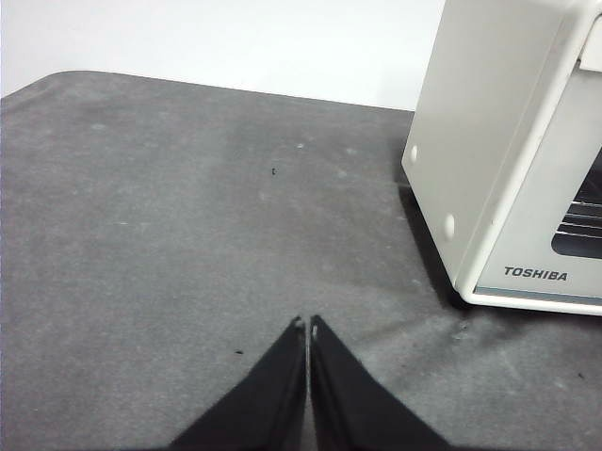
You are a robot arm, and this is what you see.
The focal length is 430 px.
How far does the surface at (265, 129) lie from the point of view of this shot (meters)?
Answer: The depth is 0.570 m.
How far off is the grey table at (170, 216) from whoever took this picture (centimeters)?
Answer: Estimated at 37.5 cm.
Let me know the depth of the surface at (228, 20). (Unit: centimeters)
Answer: 64.2 cm, roughly.
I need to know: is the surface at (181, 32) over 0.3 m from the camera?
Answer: Yes
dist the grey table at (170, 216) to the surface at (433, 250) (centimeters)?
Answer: Around 23.2 cm.
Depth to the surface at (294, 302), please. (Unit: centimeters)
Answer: Roughly 30.1 cm from the viewpoint.
